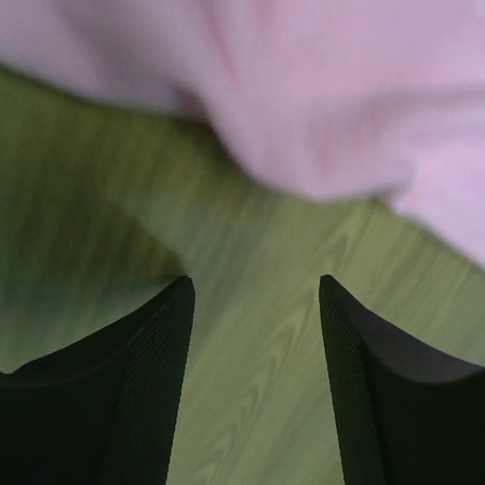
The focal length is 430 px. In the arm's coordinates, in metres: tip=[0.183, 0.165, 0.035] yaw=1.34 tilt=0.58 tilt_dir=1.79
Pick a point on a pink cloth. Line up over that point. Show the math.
Pink cloth: pixel (446, 91)
Where the gripper would land: (234, 259)
Offset right in the image ≈ 0.096 m
Offset up in the image ≈ 0.047 m
Image right, in the arm's axes = (cos(yaw), sin(yaw)) = (cos(1.34), sin(1.34)) = (0.229, 0.973)
Image up, in the arm's axes = (-sin(yaw), cos(yaw)) = (-0.973, 0.229)
Move = offset right × image right + offset up × image up = 0.096 × (0.229, 0.973) + 0.047 × (-0.973, 0.229) = (-0.024, 0.104) m
Goal = tip + move = (0.183, 0.165) + (-0.024, 0.104) = (0.159, 0.269) m
Length of the move = √((-0.024)² + 0.104²) = 0.107 m
Lined up before the move (within 0.02 m)? 0.107 ≥ 0.02, so no
